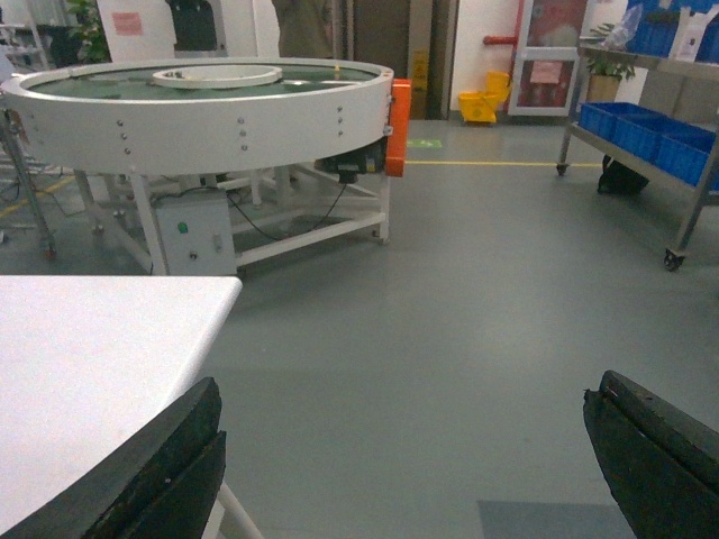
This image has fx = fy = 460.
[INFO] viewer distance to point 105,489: 2.7 inches.
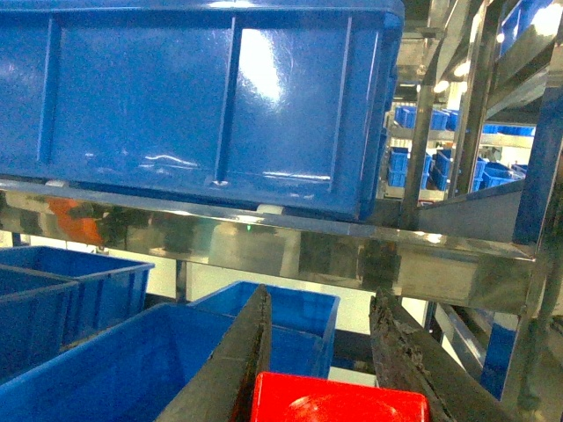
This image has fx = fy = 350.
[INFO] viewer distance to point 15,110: 14.5 inches.
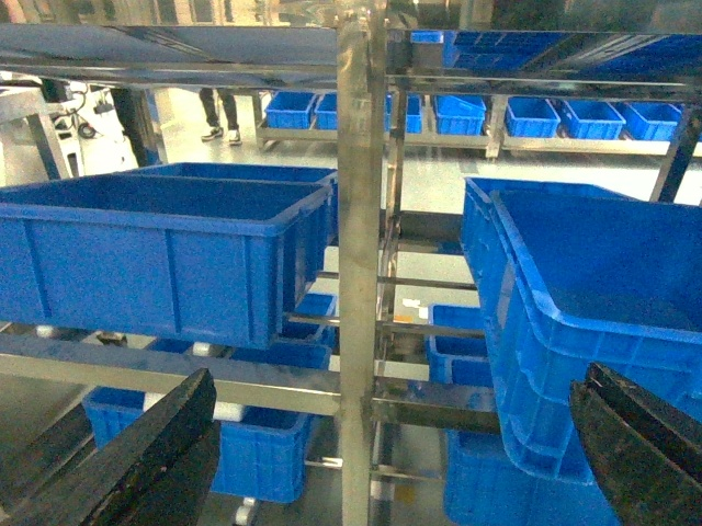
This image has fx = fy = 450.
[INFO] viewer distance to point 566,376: 14.0 inches.
